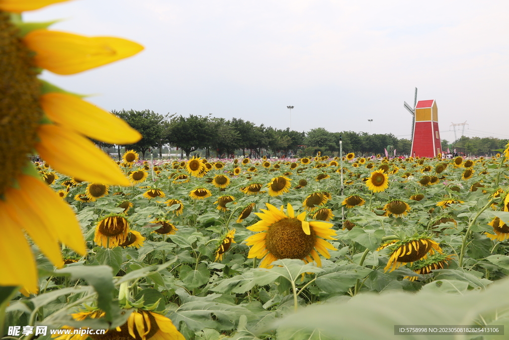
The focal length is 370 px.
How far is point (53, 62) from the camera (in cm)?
67.7
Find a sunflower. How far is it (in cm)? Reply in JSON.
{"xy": [289, 237], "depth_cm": 88.7}
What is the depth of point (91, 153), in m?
0.680
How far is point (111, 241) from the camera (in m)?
0.950
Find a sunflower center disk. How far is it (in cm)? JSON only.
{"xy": [290, 239], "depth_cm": 88.6}
